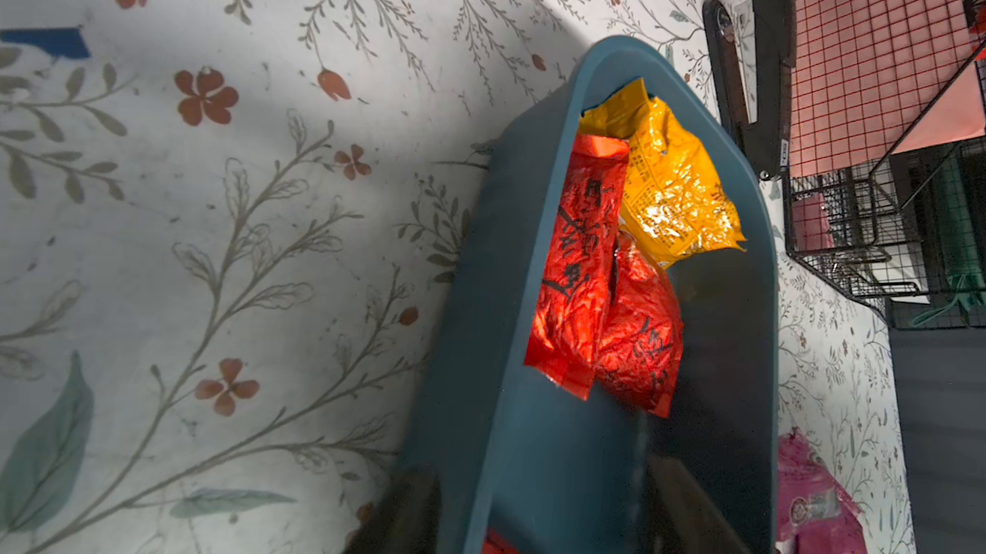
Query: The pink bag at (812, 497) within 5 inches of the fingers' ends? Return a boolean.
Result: False
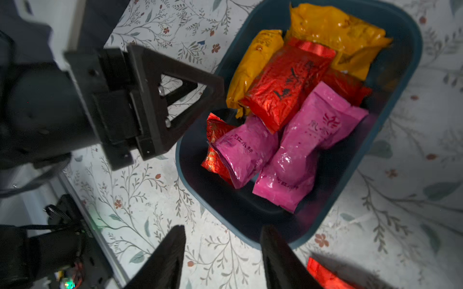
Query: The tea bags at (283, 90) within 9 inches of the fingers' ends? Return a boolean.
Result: True
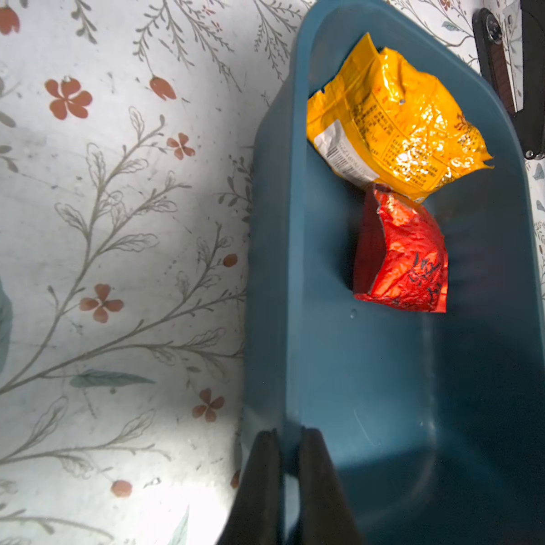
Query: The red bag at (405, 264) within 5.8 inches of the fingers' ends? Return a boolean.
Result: True
